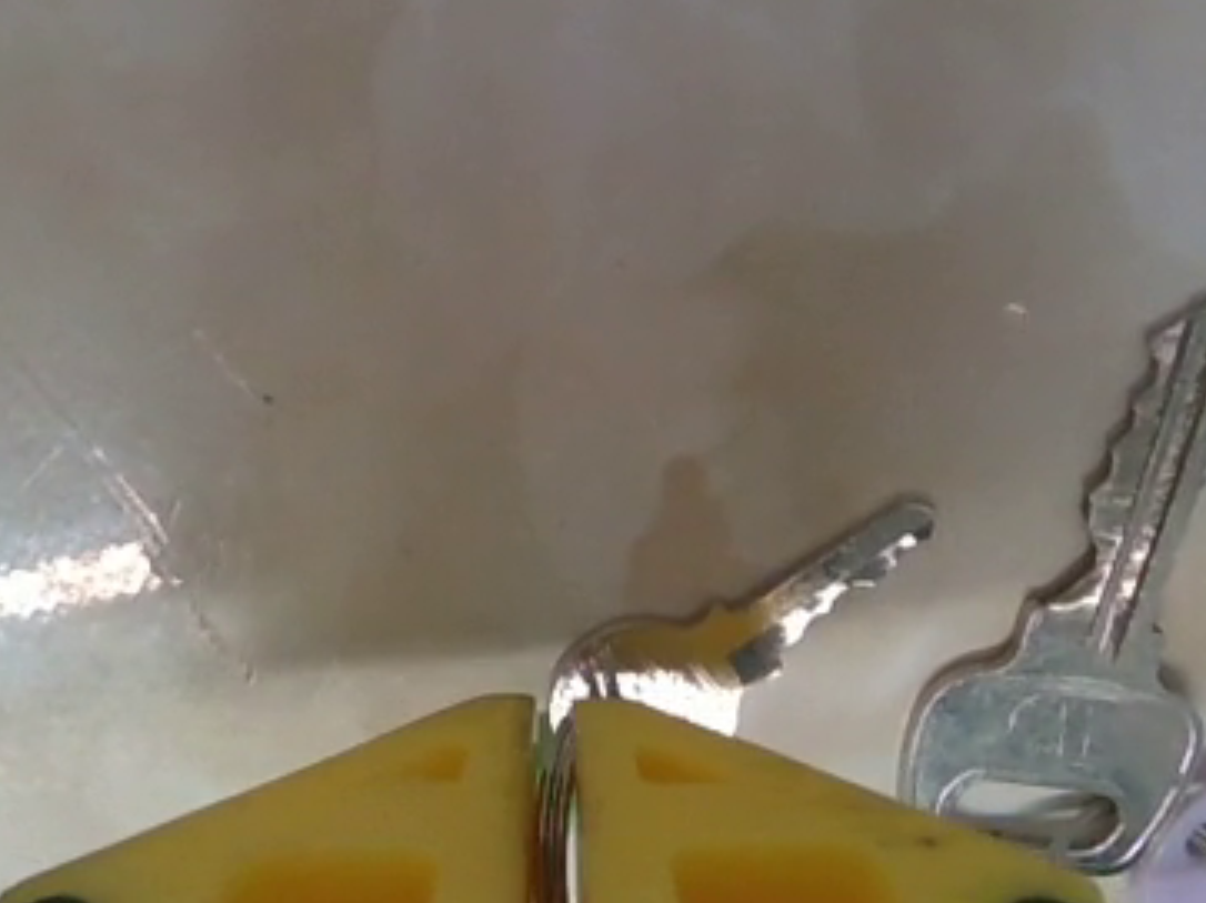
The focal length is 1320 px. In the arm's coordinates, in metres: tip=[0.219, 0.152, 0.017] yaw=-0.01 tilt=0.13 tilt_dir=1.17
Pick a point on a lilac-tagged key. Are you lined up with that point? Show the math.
Lilac-tagged key: pixel (1107, 601)
Where the gripper would land: (550, 660)
Error right in the picture ≈ 0.045 m
Error up in the picture ≈ 0.003 m
Picture right, in the arm's axes = (cos(yaw), sin(yaw)) = (cos(-0.01), sin(-0.01)) = (1.000, -0.010)
Picture up, in the arm's axes = (-sin(yaw), cos(yaw)) = (0.010, 1.000)
Move = error right · picture right + error up · picture up = 0.045 · (1.000, -0.010) + 0.003 · (0.010, 1.000) = (0.045, 0.003) m
New position = tip + move = (0.219, 0.152) + (0.045, 0.003) = (0.264, 0.155) m
Distance to move = √(0.045² + 0.003²) = 0.045 m
Lined up (within 0.02 m)? 0.045 ≥ 0.02, so no
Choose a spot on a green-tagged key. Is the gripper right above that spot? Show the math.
Green-tagged key: pixel (824, 588)
Where the gripper would land: (550, 660)
Error right in the picture ≈ 0.022 m
Error up in the picture ≈ 0.005 m
Picture right, in the arm's axes = (cos(yaw), sin(yaw)) = (cos(-0.01), sin(-0.01)) = (1.000, -0.010)
Picture up, in the arm's axes = (-sin(yaw), cos(yaw)) = (0.010, 1.000)
Move = error right · picture right + error up · picture up = 0.022 · (1.000, -0.010) + 0.005 · (0.010, 1.000) = (0.022, 0.005) m
New position = tip + move = (0.219, 0.152) + (0.022, 0.005) = (0.241, 0.157) m
Distance to move = √(0.022² + 0.005²) = 0.023 m
Lined up (within 0.02 m)? 0.023 ≥ 0.02, so no
